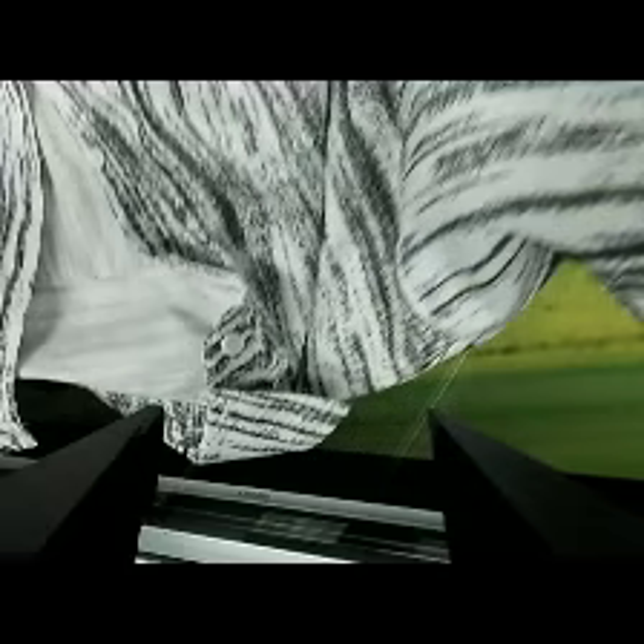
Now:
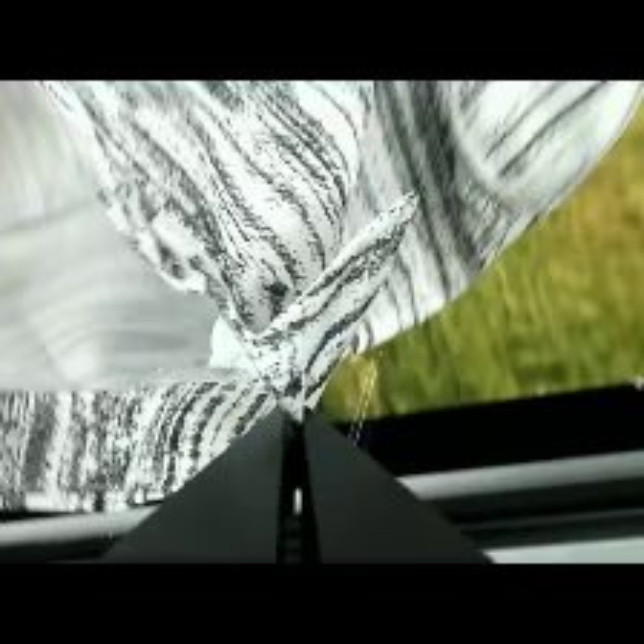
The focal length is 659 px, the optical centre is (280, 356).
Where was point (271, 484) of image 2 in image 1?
on the gripper
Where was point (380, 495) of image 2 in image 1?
on the gripper
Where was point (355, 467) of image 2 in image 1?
on the gripper
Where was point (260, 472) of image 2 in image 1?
on the gripper
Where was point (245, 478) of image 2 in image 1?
on the gripper
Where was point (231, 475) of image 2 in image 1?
on the gripper
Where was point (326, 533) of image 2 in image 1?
on the gripper
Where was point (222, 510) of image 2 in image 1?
on the gripper
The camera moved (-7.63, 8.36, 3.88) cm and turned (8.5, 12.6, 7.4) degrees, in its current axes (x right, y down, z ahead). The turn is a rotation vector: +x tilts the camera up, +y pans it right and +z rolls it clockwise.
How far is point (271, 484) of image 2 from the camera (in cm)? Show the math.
In image 1: it moves with the camera, so can't triangulate
Estimated depth ≈ 12.3 cm
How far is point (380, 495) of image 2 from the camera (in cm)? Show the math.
In image 1: it moves with the camera, so can't triangulate
Estimated depth ≈ 11.2 cm
